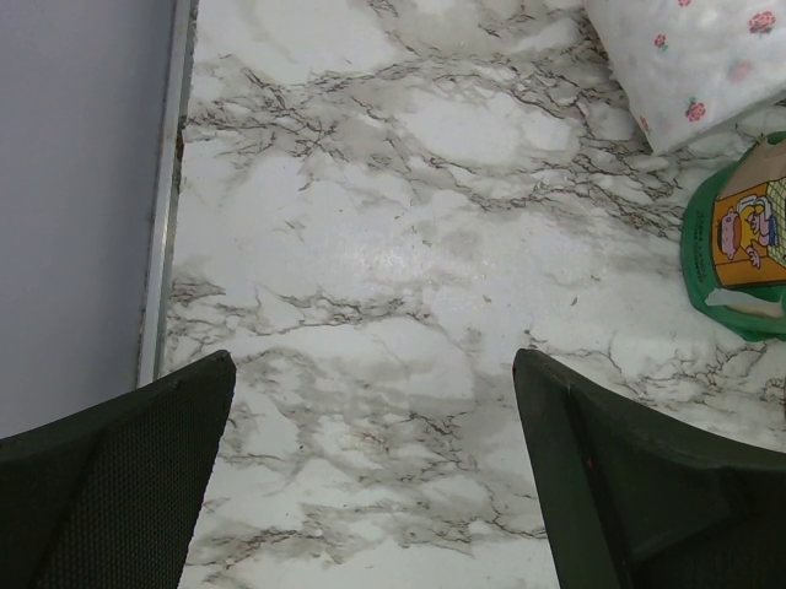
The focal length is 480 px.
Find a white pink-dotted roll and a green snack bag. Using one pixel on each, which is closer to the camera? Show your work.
White pink-dotted roll: at (688, 63), depth ≈ 22.9 cm
Green snack bag: at (706, 263), depth ≈ 27.0 cm
Compare the depths: 22.9 < 27.0
Closer to the camera: white pink-dotted roll
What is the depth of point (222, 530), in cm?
32.8
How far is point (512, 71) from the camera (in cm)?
31.4
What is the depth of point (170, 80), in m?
0.345
